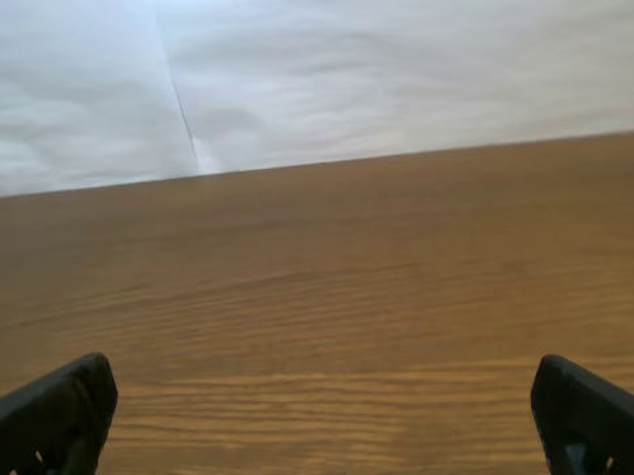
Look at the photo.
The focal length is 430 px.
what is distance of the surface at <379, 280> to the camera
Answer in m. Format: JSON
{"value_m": 0.391}
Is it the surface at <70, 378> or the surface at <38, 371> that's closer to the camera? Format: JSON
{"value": "surface at <70, 378>"}
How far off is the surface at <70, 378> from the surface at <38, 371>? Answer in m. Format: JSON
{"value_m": 0.328}
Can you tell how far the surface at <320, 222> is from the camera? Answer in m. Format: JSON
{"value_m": 0.490}
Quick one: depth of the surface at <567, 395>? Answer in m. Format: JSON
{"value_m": 0.082}
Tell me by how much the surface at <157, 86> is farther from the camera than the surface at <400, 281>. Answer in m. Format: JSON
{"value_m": 0.196}
